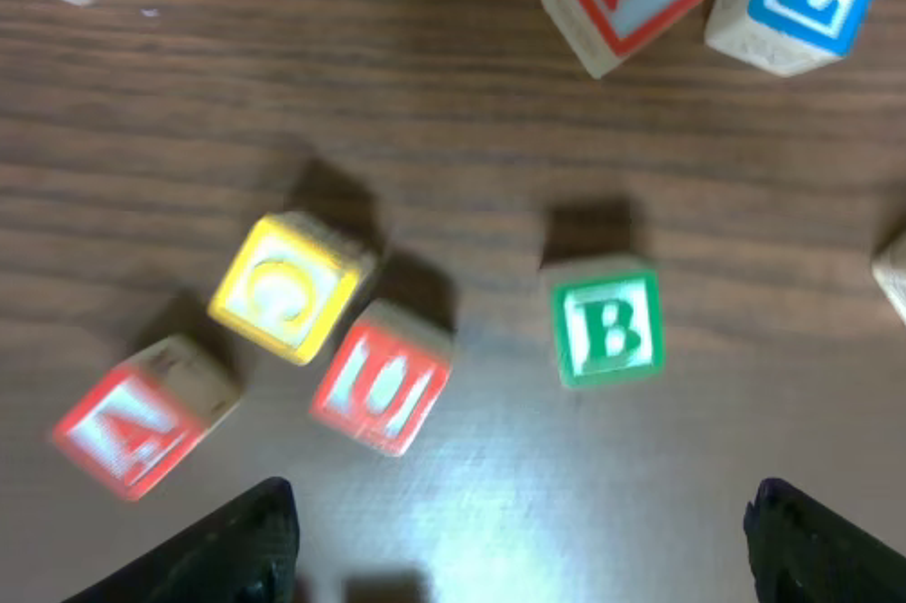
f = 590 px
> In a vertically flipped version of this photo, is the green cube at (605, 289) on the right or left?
right
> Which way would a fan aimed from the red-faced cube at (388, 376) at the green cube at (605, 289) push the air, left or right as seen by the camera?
right
